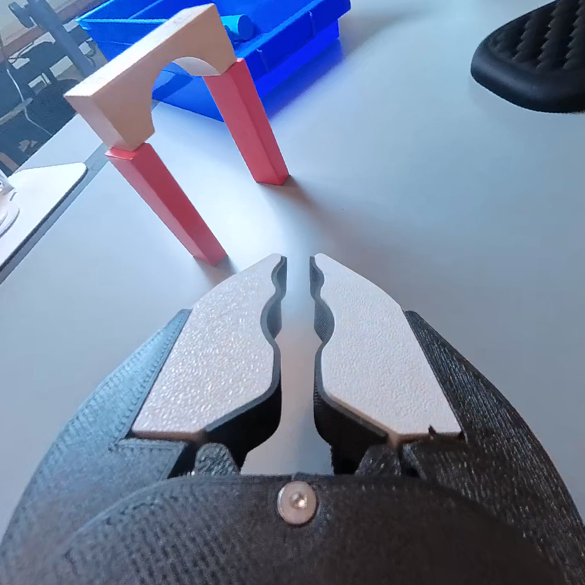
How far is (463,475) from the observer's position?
0.058m

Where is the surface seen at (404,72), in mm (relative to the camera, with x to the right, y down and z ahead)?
(109, -213, 302)

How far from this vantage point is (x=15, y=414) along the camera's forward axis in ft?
0.716

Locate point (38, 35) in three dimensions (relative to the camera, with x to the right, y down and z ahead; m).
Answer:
(-1.085, -1.108, 1.376)

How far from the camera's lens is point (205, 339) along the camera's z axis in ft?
0.282

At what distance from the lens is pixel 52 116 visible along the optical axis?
5.887 feet

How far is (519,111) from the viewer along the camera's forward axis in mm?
226

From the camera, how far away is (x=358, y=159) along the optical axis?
0.252 meters

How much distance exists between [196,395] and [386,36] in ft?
1.449

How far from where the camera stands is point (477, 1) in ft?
1.095

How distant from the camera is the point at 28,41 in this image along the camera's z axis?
1.358 meters

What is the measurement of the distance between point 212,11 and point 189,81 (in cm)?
18.7

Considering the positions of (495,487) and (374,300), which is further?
(374,300)

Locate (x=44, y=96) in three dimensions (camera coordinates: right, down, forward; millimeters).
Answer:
(-1355, -1081, 1773)

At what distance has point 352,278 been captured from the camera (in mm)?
110

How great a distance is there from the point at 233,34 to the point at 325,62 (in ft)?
0.658

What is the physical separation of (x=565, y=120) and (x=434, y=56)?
15.4 cm

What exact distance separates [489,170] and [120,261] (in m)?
0.287

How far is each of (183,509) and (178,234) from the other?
196 millimetres
